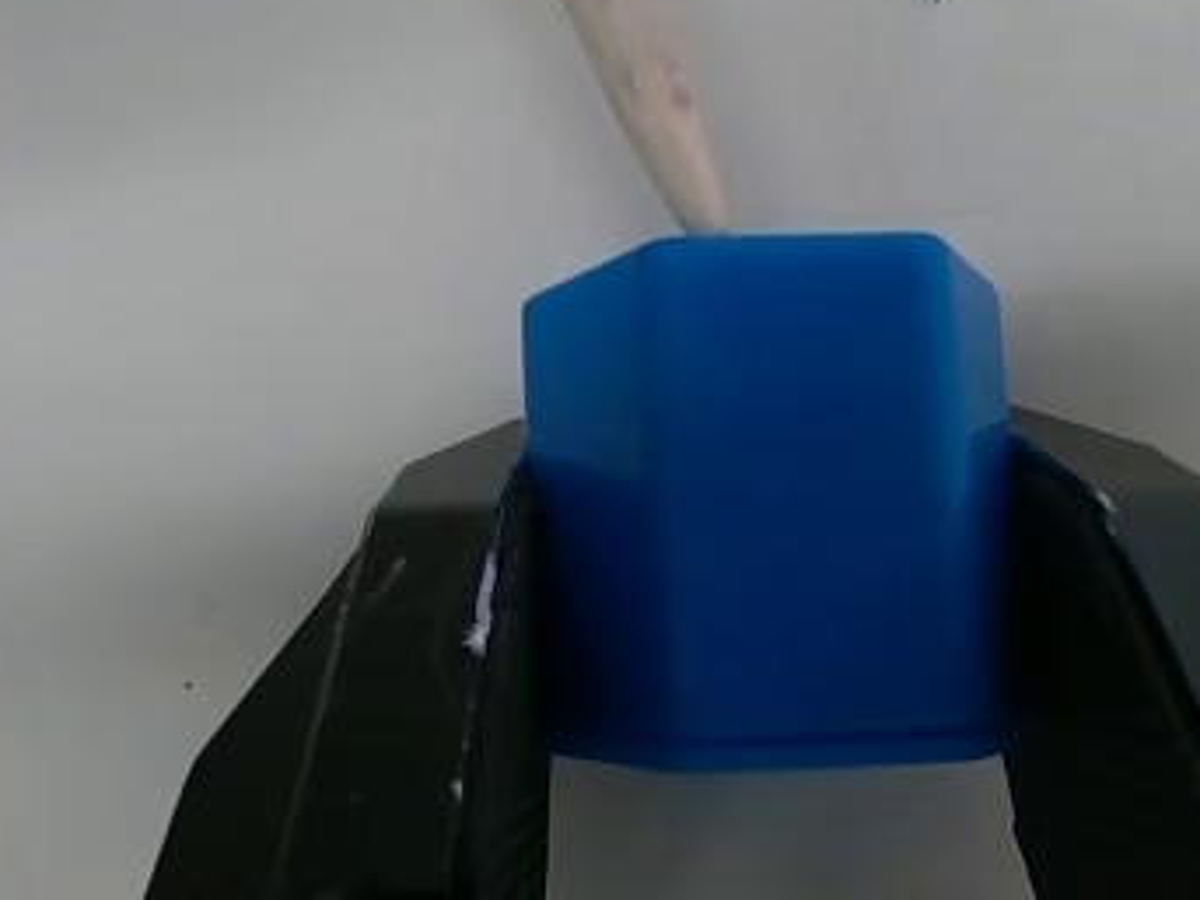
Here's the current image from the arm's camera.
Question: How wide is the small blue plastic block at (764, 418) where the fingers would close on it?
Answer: The span of the small blue plastic block at (764, 418) from edge to edge is 2.8 cm.

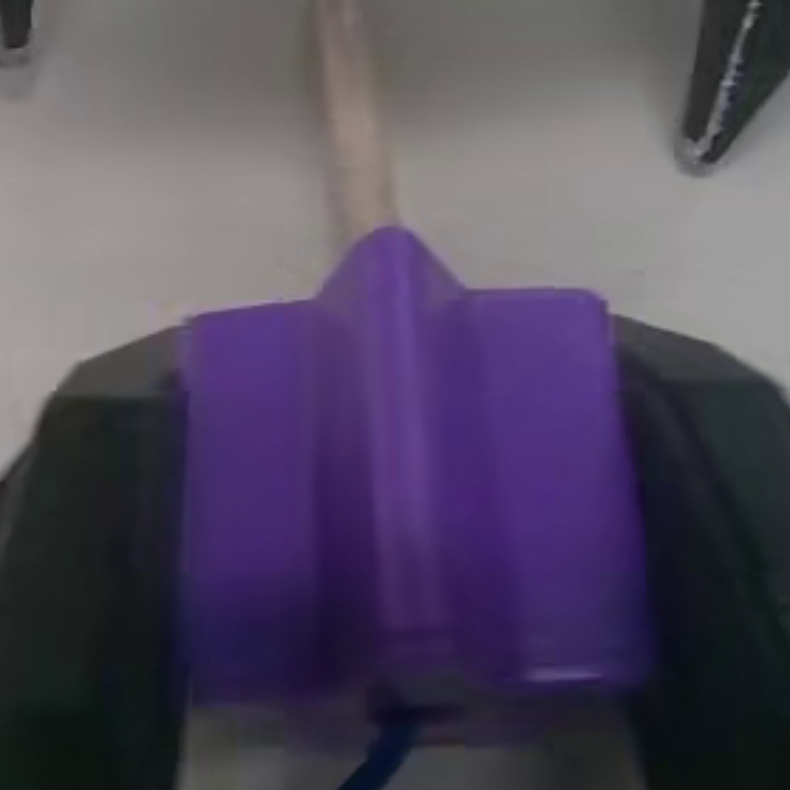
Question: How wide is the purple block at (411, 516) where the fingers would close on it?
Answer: The span of the purple block at (411, 516) from edge to edge is 2.9 cm.

